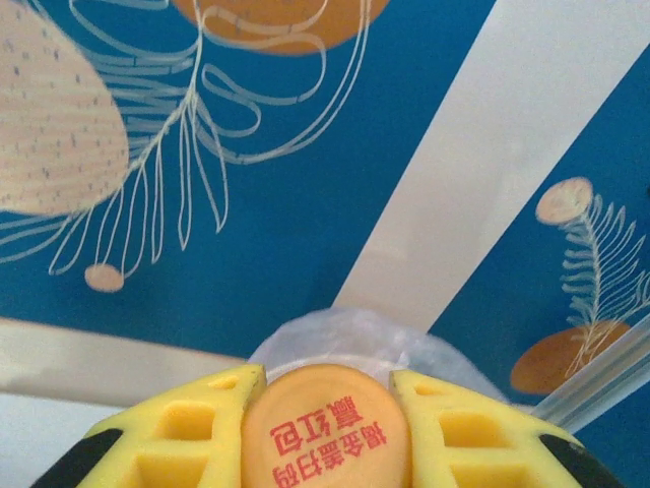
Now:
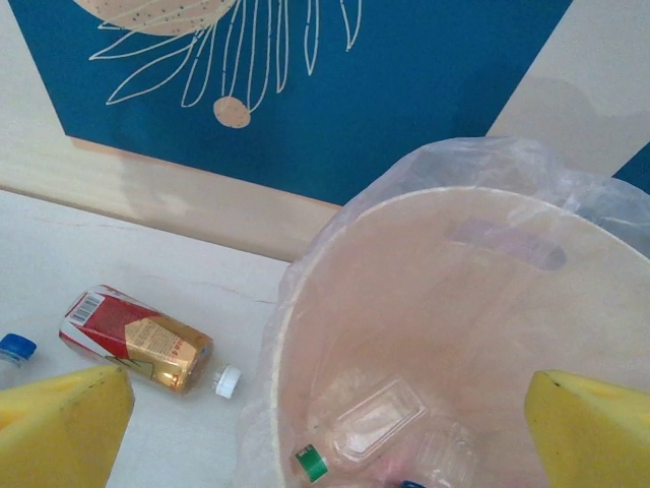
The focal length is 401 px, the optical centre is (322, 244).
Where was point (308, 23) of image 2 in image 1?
[181, 211]
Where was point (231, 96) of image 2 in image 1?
[104, 264]
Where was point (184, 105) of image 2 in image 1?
[51, 272]
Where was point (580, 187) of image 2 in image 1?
[409, 344]
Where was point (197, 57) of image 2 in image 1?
[70, 232]
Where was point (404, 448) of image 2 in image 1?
out of view
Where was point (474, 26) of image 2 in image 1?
[319, 218]
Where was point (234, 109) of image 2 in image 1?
[106, 275]
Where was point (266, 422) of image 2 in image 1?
out of view
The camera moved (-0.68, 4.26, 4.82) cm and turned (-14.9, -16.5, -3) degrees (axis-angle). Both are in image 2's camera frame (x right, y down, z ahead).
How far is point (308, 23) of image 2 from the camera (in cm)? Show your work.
In image 1: (181, 211)
Lens distortion: small
Without the rotation = (181, 211) rotated by (14.9, 16.5, 3) degrees = (303, 101)
Shift in y = 101 - 23 = 78 px
Pixels from centre = 101 - 244 = -143 px
Depth = (focal length × move down - pixels from centre × move ahead) / shift = (401 × 4.26 - (-143) × 4.82) / 78 = (1708.26 - (-689.26)) / 78 = 2397.52 / 78 = 30.7 cm
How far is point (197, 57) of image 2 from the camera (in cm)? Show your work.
In image 1: (70, 232)
Lens distortion: small
Without the rotation = (70, 232) rotated by (14.9, 16.5, 3) degrees = (206, 123)
Shift in y = 123 - 57 = 66 px
Pixels from centre = 123 - 244 = -121 px
Depth = (focal length × move down - pixels from centre × move ahead) / shift = (401 × 4.26 - (-121) × 4.82) / 66 = (1708.26 - (-583.22)) / 66 = 2291.48 / 66 = 34.7 cm
